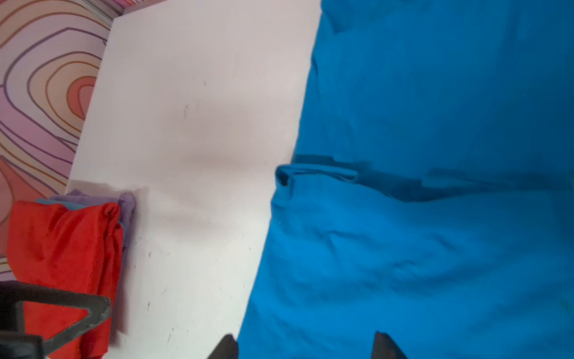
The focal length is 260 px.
| the folded red t-shirt at pixel [61, 256] → the spot at pixel [85, 149] length | 25.4 cm |
| distance from camera to the folded red t-shirt at pixel [61, 256] | 38.0 cm |
| the spot at pixel [461, 237] distance from lens | 19.1 cm |
| farther target (the spot at pixel [343, 35], the spot at pixel [224, 31]) | the spot at pixel [224, 31] |
| sensor-to-spot at pixel [152, 55] distance | 51.1 cm |
| the spot at pixel [122, 327] distance from viewpoint | 38.0 cm |
